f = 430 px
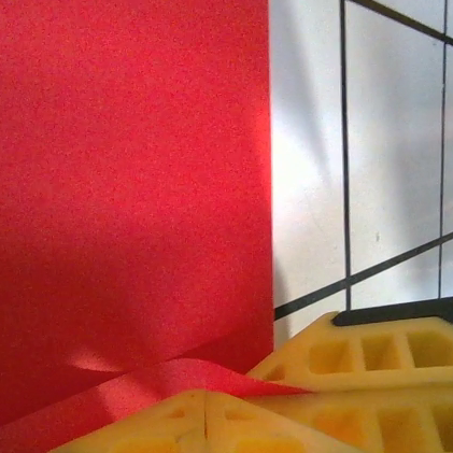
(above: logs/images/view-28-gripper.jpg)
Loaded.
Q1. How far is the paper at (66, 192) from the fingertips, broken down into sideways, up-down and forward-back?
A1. Travel 26 mm to the left, 48 mm up and 9 mm forward.

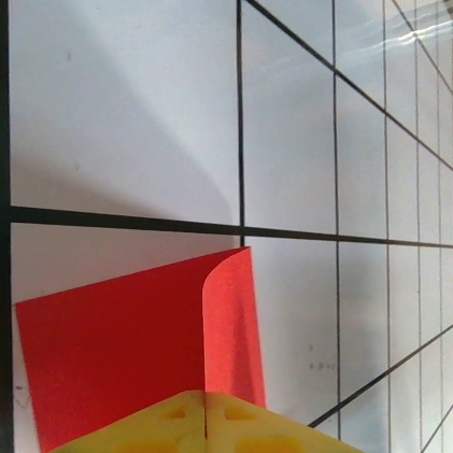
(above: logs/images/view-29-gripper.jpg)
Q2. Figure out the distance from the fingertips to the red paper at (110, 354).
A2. Close to 27 mm.

